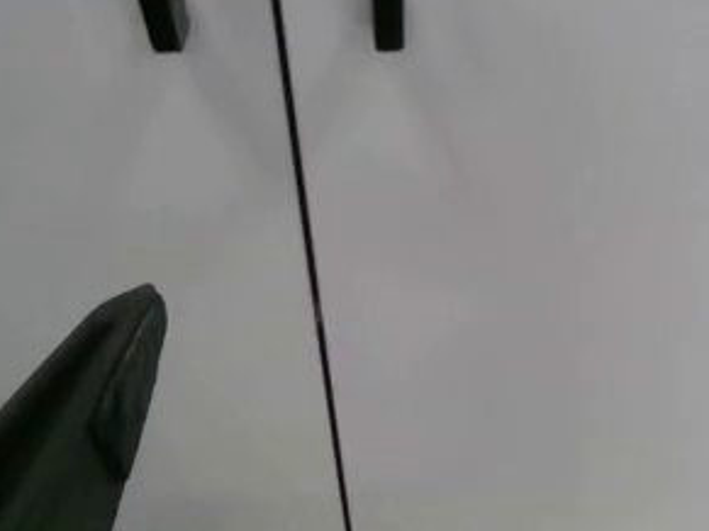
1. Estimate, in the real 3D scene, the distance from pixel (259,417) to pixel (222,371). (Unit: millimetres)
42
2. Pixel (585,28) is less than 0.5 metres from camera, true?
Yes.
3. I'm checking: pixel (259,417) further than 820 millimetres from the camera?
No.
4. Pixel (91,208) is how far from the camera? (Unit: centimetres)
35.2
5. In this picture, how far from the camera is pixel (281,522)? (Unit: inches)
20.5
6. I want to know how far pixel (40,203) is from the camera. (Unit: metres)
0.350
